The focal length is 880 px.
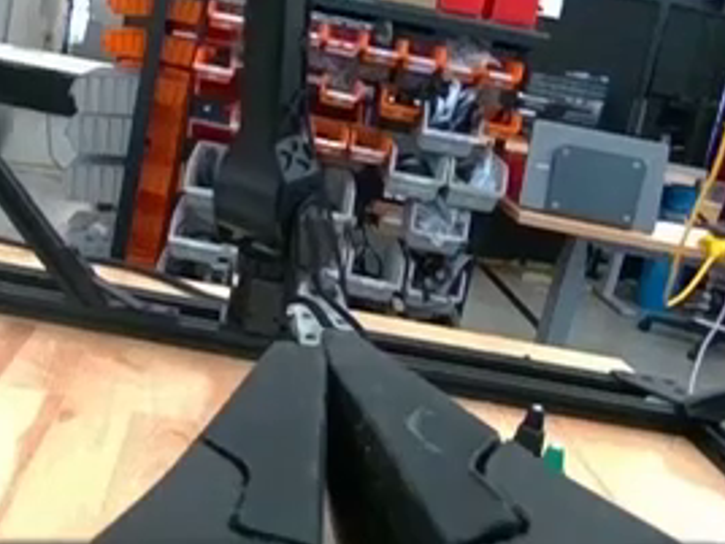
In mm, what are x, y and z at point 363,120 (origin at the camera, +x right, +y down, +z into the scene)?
(-4, -401, 2309)

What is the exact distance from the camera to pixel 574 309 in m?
2.757

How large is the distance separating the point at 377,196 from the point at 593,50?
268.7 cm

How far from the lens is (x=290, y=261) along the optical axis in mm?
703

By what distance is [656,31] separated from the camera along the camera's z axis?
15.153 feet

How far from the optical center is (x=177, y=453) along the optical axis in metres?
0.533

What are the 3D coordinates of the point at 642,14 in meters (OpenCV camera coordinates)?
(1.404, -1.318, 4.615)

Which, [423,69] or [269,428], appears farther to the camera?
[423,69]

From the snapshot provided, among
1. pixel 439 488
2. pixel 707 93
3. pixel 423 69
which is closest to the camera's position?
pixel 439 488

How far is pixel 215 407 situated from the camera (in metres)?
0.604

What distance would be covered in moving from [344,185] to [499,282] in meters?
1.436

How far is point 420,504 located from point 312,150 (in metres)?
0.631

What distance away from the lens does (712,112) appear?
181.17 inches

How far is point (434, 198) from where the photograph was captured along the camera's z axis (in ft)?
7.578

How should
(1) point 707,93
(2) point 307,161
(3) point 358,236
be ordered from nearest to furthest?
(2) point 307,161 < (3) point 358,236 < (1) point 707,93

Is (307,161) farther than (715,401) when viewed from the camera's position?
No

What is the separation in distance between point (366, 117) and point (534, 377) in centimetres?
160.6

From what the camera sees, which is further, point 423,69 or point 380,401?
point 423,69

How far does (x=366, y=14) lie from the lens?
7.339 feet

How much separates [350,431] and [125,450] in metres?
0.462

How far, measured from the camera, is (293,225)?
69.0 centimetres

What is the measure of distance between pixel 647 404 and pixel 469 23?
5.266 feet

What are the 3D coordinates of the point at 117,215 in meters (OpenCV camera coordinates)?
(-0.773, -0.178, 2.663)
